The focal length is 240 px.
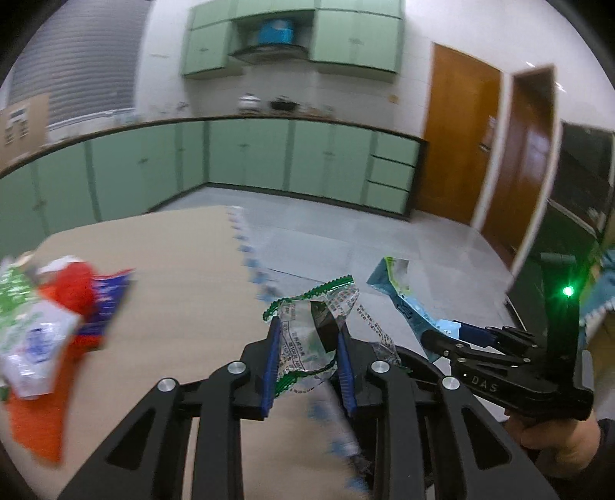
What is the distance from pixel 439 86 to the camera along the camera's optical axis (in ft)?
5.282

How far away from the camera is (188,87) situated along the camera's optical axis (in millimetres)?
1948

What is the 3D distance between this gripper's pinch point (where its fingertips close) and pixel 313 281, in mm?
1008

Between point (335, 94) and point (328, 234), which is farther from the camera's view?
point (335, 94)

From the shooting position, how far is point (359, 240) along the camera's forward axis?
154.9cm

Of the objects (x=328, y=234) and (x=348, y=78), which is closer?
(x=328, y=234)

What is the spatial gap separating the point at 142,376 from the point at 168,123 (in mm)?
2085

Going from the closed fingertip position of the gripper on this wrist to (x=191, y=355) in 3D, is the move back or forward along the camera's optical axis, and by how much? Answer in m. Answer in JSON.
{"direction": "forward", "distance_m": 0.059}

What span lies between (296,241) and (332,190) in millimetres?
822

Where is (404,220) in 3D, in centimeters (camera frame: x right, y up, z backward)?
(88.0, 37.4, -197.4)

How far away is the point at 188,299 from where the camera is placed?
0.252m

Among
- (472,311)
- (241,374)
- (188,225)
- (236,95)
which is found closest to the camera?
(241,374)

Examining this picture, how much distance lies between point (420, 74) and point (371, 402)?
8.940 feet

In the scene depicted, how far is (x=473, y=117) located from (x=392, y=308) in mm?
2293

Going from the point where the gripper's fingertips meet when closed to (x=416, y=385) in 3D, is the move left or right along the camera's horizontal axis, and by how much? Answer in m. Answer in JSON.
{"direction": "right", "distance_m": 0.038}

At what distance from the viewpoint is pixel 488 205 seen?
6.468 feet

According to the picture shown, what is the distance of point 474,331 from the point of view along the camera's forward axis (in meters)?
0.185

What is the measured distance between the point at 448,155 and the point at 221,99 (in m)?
2.679

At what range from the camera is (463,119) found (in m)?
1.712

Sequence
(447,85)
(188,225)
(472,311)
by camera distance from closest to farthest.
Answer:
(188,225)
(472,311)
(447,85)

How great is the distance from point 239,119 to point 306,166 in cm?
81.3

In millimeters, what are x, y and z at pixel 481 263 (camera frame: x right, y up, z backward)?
(1383, -13, -1496)

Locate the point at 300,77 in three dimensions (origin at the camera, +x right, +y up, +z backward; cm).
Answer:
(-8.1, 195.4, -193.2)

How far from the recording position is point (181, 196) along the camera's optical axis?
1.966 meters

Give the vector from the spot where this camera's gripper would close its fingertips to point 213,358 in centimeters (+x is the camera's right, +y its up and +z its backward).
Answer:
(-8.7, -5.5, -6.2)

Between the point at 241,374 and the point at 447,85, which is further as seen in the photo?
the point at 447,85

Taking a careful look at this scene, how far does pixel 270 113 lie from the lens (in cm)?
210.2
